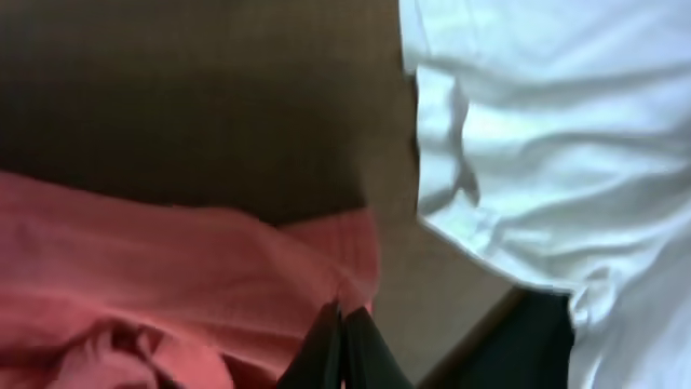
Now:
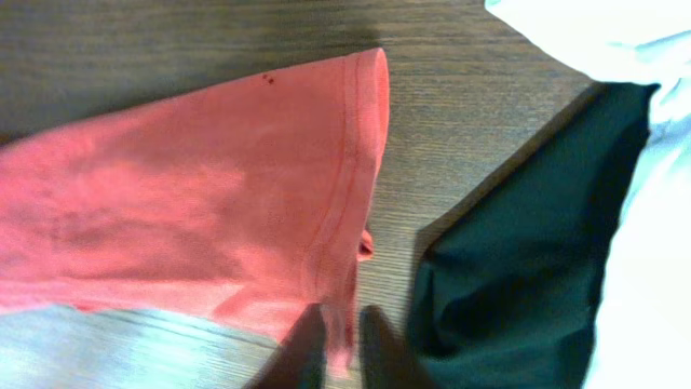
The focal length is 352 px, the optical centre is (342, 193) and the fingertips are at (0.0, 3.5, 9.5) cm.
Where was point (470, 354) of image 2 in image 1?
out of view
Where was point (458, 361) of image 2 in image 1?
out of view
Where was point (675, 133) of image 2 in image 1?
[596, 333]
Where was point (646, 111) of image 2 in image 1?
[566, 316]
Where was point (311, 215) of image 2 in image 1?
out of view
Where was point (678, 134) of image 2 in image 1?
[599, 335]
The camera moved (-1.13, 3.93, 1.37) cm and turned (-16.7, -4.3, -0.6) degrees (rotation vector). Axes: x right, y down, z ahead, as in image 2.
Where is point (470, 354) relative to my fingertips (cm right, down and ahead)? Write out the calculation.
Same point in image 1: out of view, so can't triangulate
Estimated depth: about 16.5 cm
Right of the camera = (x - centre x) * depth / focal length = (470 - 342) * 16.5 / 352 = 6.0 cm
Down from the camera = (y - centre y) * depth / focal length = (354 - 193) * 16.5 / 352 = 7.5 cm
From the fingertips = (right, down, depth) - fingertips = (6.0, 7.5, 16.5) - (0.0, 3.5, 9.5) = (6.0, 4.0, 7.0) cm
Is that point where the fingertips would close? no
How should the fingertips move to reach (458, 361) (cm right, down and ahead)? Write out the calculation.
Same point in image 1: out of view, so can't triangulate
Estimated depth: about 16.9 cm
Right of the camera = (x - centre x) * depth / focal length = (458 - 342) * 16.9 / 352 = 5.6 cm
Down from the camera = (y - centre y) * depth / focal length = (361 - 193) * 16.9 / 352 = 8.1 cm
From the fingertips = (right, down, depth) - fingertips = (5.6, 8.1, 16.9) - (0.0, 3.5, 9.5) = (5.6, 4.6, 7.4) cm
Is that point where the fingertips would close? no
